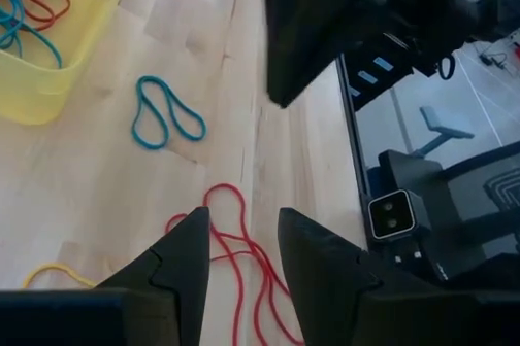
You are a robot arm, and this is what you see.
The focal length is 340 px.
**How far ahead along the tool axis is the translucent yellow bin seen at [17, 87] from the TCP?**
About 9.9 cm

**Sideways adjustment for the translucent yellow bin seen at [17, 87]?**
Left: 12.6 cm

